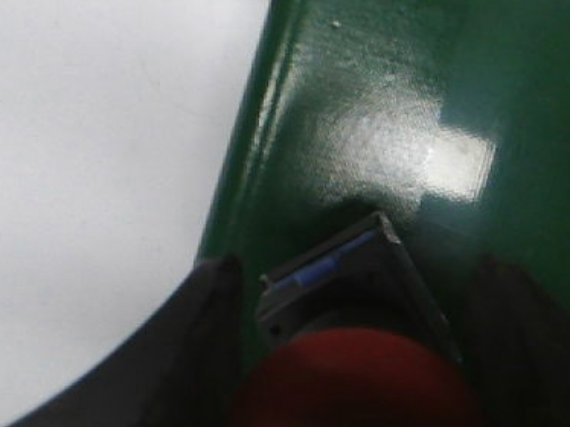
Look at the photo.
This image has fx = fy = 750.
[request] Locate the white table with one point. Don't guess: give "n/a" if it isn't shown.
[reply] 35,159
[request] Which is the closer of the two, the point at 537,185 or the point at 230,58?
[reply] point at 537,185
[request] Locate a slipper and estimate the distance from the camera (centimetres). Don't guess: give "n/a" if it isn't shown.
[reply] n/a
